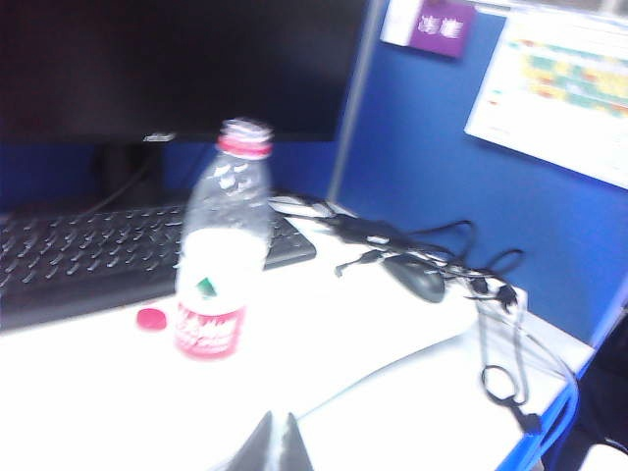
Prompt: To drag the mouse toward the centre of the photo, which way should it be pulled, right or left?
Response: left

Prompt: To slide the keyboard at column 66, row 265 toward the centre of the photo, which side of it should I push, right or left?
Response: left

